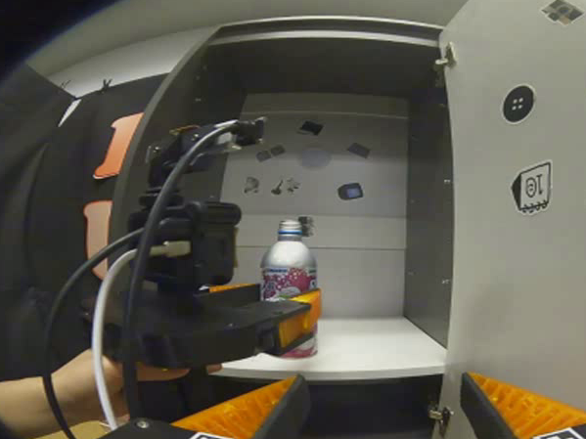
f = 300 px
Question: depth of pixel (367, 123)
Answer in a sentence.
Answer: It's roughly 0.63 m from the lens.

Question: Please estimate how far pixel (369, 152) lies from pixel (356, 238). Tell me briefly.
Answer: About 0.22 m, straight-line.

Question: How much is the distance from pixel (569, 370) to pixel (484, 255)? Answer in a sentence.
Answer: The distance is about 0.15 m.

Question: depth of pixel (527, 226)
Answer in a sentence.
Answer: It's about 0.17 m away.

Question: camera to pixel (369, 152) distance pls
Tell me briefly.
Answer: About 0.62 m.

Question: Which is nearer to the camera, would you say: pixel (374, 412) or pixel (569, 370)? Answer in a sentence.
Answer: Pixel (569, 370) is nearer.

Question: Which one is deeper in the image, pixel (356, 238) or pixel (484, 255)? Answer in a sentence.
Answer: Pixel (356, 238) is deeper.

